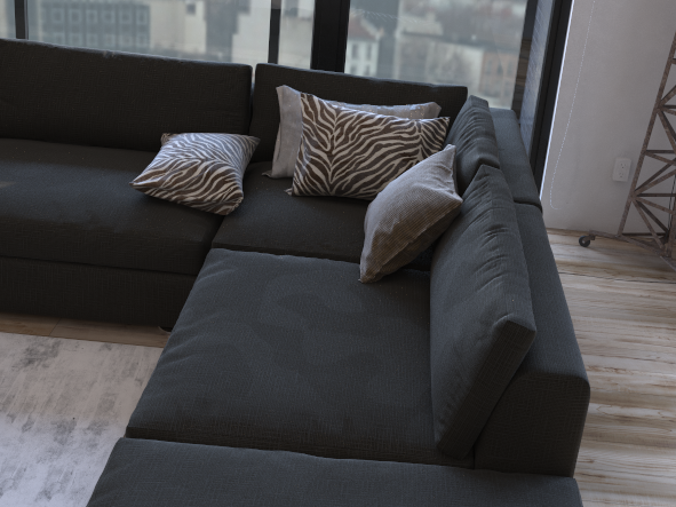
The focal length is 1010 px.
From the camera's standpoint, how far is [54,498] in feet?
8.31

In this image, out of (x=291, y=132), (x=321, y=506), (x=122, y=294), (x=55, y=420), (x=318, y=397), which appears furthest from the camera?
(x=291, y=132)

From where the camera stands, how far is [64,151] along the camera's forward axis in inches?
143

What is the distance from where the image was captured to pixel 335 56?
13.6 feet

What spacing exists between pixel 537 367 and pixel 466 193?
86cm

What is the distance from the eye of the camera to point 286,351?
2.50 metres

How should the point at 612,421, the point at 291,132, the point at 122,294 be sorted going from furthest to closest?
the point at 291,132
the point at 122,294
the point at 612,421

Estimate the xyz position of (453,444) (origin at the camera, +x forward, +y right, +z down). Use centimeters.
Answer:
(219, 25, 41)

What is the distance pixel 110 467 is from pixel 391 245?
1.07 metres

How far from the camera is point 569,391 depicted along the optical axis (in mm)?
2108

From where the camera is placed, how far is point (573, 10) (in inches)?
154

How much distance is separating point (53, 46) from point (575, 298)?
2.12 m

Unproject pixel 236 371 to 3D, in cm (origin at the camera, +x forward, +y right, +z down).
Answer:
(241, -24, 27)

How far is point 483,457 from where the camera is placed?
7.21ft

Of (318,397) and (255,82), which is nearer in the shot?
(318,397)

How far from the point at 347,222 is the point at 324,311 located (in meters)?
0.61

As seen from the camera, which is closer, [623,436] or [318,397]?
[318,397]

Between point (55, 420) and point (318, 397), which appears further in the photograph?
point (55, 420)

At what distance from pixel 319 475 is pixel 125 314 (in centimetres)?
132

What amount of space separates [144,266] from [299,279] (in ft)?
1.88

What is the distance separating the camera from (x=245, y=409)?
2293 millimetres

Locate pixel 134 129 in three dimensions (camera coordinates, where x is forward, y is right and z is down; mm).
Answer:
(3686, -726, -444)

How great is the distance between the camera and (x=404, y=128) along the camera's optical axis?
11.0 ft
